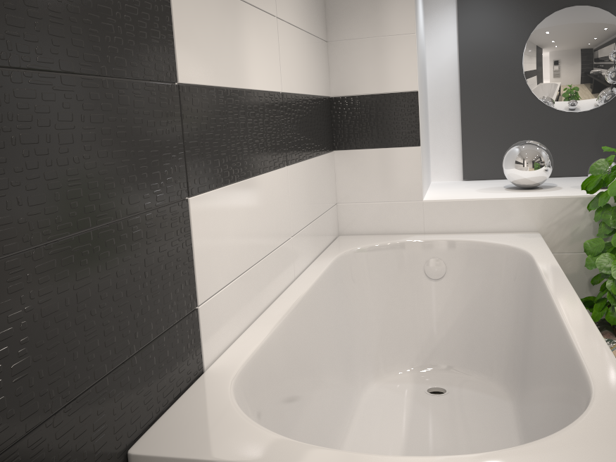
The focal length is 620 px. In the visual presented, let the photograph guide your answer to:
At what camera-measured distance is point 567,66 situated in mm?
3601

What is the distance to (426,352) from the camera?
3.11 metres

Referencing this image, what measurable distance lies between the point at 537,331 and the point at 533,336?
0.11 meters

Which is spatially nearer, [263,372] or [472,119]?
[263,372]

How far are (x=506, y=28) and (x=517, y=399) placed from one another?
2207 millimetres

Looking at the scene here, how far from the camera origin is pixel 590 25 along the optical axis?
140 inches

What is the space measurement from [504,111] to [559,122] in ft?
1.07

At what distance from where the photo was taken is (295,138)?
252 centimetres

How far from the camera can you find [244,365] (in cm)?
167

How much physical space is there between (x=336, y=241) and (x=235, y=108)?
4.60 ft

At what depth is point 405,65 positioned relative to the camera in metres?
3.08

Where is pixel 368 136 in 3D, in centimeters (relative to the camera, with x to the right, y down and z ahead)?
(31, -49, 320)

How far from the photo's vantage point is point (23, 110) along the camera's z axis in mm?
975

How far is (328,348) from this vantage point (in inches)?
98.3

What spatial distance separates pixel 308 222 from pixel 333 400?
742mm

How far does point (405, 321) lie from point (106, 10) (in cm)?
227

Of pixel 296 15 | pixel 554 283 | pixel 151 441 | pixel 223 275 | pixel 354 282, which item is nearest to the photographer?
pixel 151 441

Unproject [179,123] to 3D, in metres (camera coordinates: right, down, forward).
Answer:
(-0.31, -0.26, 1.51)

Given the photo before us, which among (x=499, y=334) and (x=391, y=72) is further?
(x=391, y=72)

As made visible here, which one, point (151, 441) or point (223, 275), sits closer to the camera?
point (151, 441)

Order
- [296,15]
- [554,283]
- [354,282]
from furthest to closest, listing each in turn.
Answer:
[354,282]
[296,15]
[554,283]

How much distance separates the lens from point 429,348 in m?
3.10

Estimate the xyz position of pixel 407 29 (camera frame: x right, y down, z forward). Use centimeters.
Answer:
(50, -100, 305)
